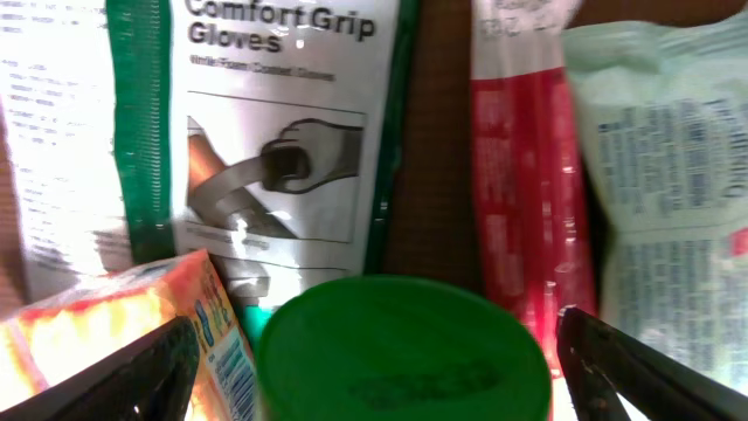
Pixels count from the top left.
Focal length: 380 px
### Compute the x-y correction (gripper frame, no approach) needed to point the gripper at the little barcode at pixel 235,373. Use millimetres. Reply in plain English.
40 mm to the left and 19 mm down should do it.

